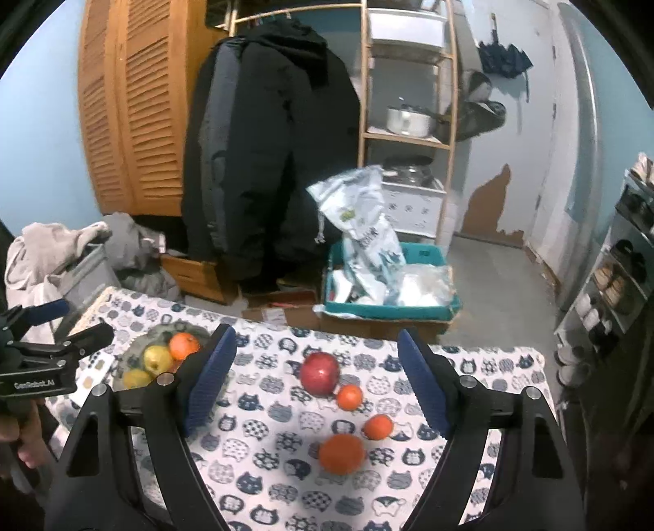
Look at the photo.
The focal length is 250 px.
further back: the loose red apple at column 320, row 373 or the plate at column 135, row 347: the plate
